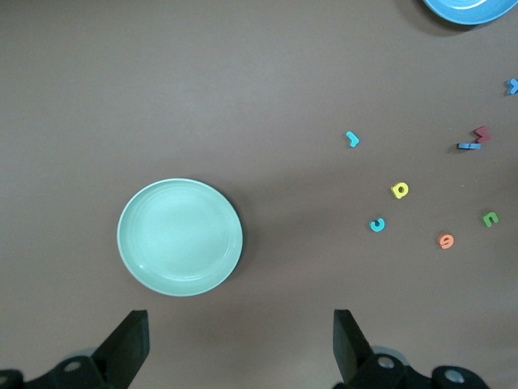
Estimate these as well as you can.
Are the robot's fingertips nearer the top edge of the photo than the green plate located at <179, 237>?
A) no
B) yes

A) no

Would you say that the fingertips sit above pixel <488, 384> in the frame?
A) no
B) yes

B) yes

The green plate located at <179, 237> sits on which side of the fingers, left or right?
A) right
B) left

B) left

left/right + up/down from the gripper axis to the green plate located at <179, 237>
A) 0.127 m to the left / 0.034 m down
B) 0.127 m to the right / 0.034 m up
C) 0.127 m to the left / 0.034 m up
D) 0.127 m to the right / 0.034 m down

A) 0.127 m to the left / 0.034 m down

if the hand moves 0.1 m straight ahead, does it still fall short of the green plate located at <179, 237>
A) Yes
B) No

A) Yes

